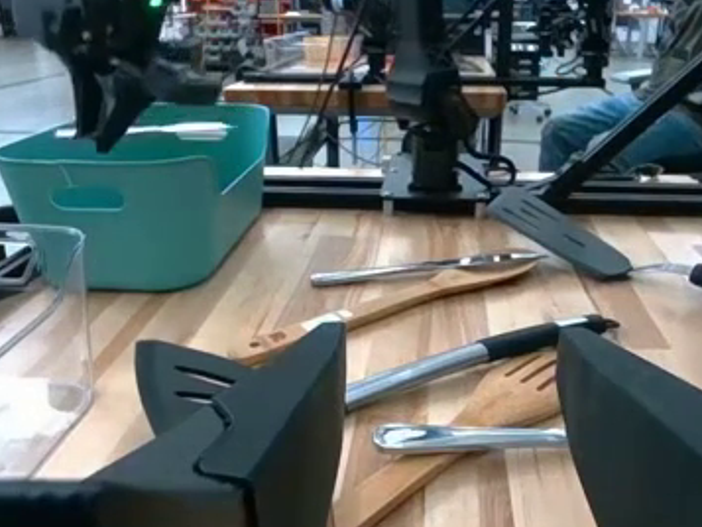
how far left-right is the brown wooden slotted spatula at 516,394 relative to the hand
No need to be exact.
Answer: 6 cm right
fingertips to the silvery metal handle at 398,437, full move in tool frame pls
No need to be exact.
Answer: 1 cm left, 16 cm down, 20 cm forward
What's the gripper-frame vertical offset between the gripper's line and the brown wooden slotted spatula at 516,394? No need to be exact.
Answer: 16 cm down
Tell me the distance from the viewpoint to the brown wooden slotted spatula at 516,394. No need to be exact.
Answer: 40 cm
